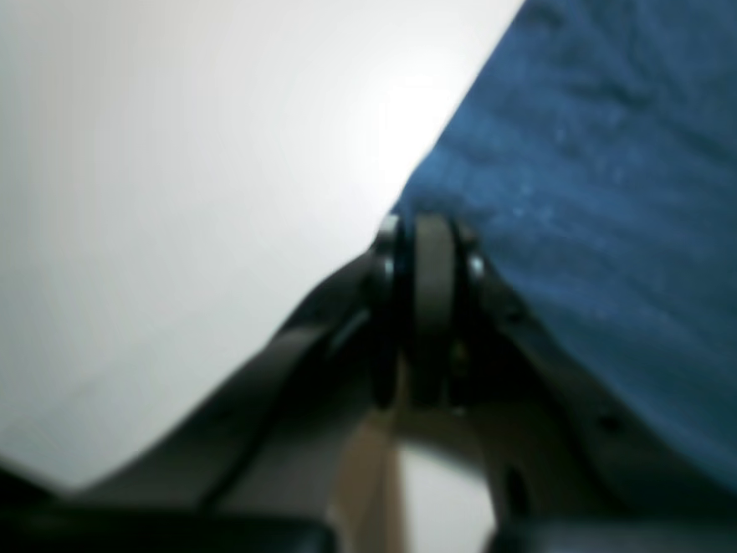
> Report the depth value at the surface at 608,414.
62 mm
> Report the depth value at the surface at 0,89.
174 mm
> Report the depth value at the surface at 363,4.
186 mm
